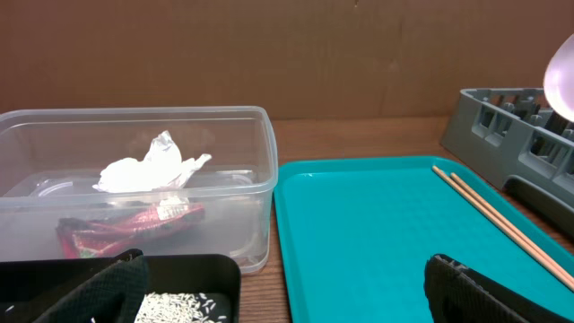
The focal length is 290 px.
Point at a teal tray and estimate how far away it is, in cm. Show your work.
Location: (386, 234)
Edges: (280, 241), (551, 237)
Apparent size = √((551 − 280)² + (241 − 237)²) = 271 px
Real size ≈ 30.7 cm
Distance from the camera = focal length × real size ÷ apparent size = 290 × 30.7 ÷ 271 = 32.9 cm
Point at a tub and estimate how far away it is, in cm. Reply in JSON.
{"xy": [242, 161], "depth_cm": 42.5}
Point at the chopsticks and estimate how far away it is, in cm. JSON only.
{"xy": [502, 223], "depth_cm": 36.0}
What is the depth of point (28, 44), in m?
0.510
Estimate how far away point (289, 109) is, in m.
0.618
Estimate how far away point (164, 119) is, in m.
0.376
